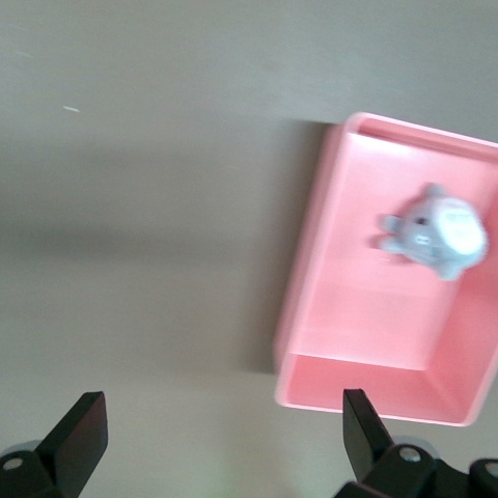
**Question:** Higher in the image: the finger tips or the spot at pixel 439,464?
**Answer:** In the image, the finger tips appear higher than the spot at pixel 439,464.

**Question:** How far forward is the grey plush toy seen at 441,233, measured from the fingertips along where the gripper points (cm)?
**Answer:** Around 27 centimetres forward.

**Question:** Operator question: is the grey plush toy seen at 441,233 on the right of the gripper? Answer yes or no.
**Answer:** Yes

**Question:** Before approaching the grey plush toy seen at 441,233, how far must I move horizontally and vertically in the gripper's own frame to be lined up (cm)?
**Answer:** Move the gripper 22 centimetres right and 5 centimetres up.

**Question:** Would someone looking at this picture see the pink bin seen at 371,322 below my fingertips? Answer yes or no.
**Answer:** No.

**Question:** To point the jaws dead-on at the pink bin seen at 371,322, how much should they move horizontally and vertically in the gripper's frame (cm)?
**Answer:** To line the gripper up with the pink bin seen at 371,322 in its own frame, it should move 18 centimetres right and 8 centimetres down.

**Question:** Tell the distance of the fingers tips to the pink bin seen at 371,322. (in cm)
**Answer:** I estimate 41 centimetres.

